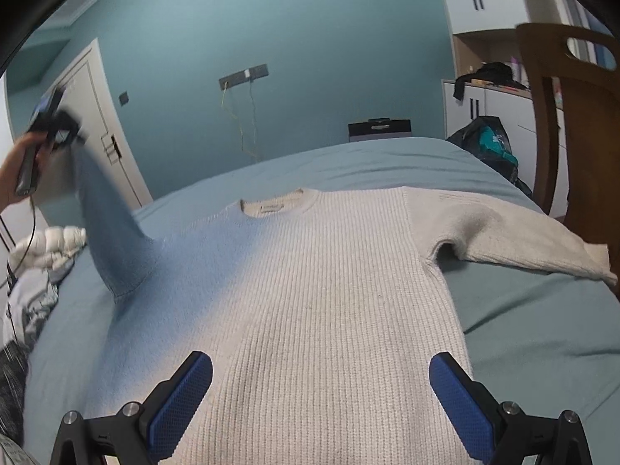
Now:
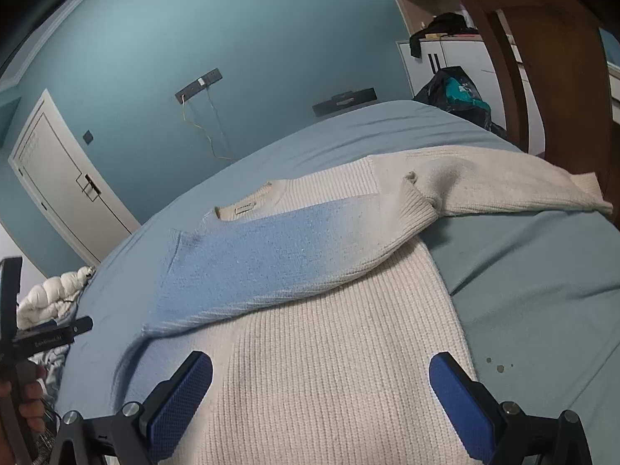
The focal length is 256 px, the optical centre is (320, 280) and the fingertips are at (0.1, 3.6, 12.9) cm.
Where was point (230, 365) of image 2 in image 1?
[238, 360]
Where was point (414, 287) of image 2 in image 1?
[432, 321]
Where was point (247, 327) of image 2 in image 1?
[261, 326]
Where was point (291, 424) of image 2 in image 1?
[293, 430]
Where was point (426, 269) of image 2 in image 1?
[445, 305]
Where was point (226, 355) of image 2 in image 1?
[234, 349]
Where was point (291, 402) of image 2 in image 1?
[298, 409]
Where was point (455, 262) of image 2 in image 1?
[471, 305]
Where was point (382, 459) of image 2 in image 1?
out of view
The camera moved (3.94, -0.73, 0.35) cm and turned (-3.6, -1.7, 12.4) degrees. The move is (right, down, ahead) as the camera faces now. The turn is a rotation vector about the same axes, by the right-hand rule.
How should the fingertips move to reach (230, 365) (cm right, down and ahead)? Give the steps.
In image 1: (238, 360)
Lens distortion: too large to triangulate
Depth by eye ~ 27.0 cm
Right of the camera ~ -10.4 cm
Down from the camera ~ 9.8 cm
From the fingertips = (right, down, depth) - fingertips = (-10.4, 9.8, 27.0) - (0.1, 3.6, 12.9) = (-10.5, 6.2, 14.1) cm
Would the fingertips close on that exact spot? no
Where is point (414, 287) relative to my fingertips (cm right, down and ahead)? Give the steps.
In image 1: (432, 321)
Lens distortion: too large to triangulate
Depth by eye ~ 25.7 cm
Right of the camera ~ 10.0 cm
Down from the camera ~ 0.8 cm
From the fingertips = (right, down, depth) - fingertips = (10.0, 0.8, 25.7) - (0.1, 3.6, 12.9) = (9.9, -2.8, 12.8) cm
Would the fingertips close on that exact spot? no
